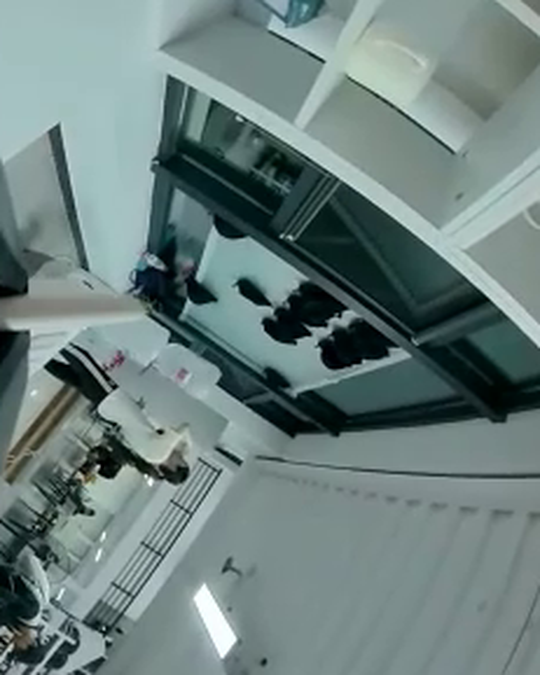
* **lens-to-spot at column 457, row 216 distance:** 0.4 m
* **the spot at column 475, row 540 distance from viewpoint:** 1.8 m
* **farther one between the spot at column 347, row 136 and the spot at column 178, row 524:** the spot at column 178, row 524
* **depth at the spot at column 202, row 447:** 3.7 m
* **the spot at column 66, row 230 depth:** 1.9 m
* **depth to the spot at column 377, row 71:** 0.4 m
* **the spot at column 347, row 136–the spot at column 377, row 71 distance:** 0.1 m
